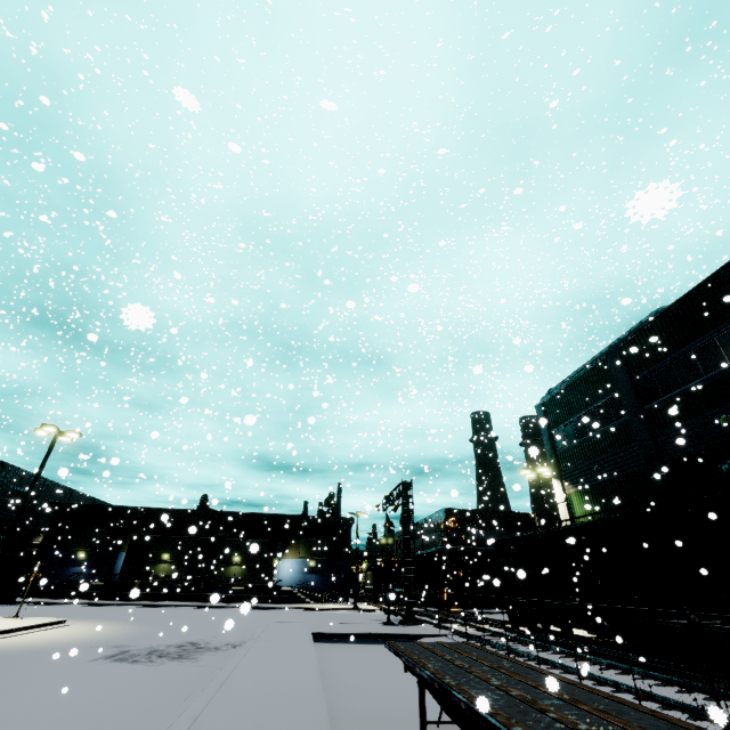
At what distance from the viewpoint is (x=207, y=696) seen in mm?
8211

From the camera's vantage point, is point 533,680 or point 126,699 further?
point 126,699

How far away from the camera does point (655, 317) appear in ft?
64.0

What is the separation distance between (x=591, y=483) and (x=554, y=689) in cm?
2262

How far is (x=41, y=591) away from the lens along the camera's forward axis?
38.1 metres

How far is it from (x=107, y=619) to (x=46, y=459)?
38.5 feet

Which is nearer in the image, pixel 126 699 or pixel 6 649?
pixel 126 699

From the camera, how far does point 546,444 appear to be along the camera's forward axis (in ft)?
90.5

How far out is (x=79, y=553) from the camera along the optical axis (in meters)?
48.3

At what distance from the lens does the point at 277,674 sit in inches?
409

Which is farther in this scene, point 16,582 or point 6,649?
point 16,582

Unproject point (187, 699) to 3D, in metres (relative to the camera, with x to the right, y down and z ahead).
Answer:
(-4.22, 7.97, 8.69)

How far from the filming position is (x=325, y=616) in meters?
31.2

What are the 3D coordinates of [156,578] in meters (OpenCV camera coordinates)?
(-23.63, 24.28, 41.44)

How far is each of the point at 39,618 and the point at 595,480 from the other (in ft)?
113

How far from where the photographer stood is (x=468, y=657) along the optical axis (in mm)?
7016

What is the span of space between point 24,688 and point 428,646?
34.6 feet

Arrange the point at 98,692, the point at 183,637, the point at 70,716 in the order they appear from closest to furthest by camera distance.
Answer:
the point at 70,716 < the point at 98,692 < the point at 183,637

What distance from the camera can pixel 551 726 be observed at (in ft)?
12.0

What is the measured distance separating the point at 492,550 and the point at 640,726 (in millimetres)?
46723

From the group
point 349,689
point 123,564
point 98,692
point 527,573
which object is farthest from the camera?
point 123,564

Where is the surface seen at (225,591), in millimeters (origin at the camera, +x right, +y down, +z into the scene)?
(-15468, 25065, 40406)

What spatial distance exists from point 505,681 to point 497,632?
1848 centimetres
